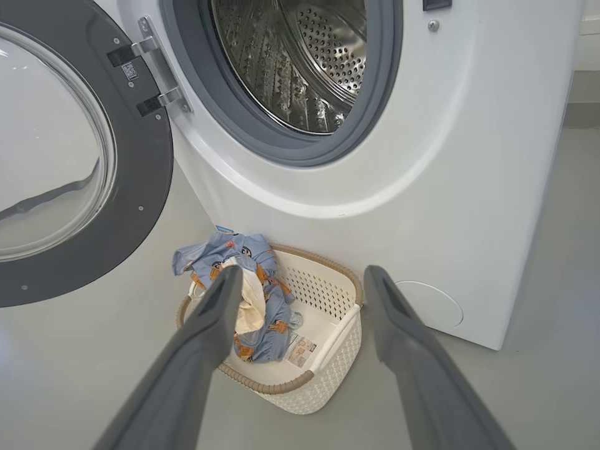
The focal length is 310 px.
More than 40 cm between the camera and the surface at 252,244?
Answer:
Yes
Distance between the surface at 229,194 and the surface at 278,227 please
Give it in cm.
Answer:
11.3 cm
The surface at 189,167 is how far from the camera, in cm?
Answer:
58.9 cm
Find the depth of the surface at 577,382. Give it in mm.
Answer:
408 mm
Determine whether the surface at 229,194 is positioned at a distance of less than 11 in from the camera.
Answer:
No
